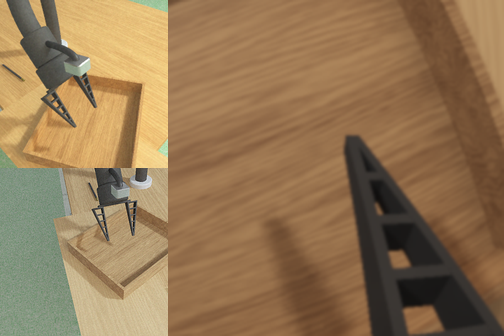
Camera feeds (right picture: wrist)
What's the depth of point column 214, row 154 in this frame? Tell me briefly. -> That's 187 millimeters.
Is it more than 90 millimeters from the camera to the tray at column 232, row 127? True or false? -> True.
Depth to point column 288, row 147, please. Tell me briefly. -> Somewhere near 195 millimeters.
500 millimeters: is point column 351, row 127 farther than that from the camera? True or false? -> False.
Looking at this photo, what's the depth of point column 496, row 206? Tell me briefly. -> I'd say 203 millimeters.
